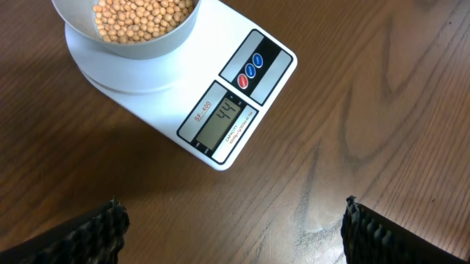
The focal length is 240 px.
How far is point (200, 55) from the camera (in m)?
0.238
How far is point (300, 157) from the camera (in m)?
0.253
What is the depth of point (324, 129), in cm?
26.2
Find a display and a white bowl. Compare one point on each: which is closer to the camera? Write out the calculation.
Display: pixel (224, 116), depth ≈ 23.7 cm
White bowl: pixel (76, 11), depth ≈ 18.9 cm
Comparison: 18.9 < 23.7
Closer: white bowl
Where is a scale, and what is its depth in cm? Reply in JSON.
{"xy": [201, 91], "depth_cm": 23.6}
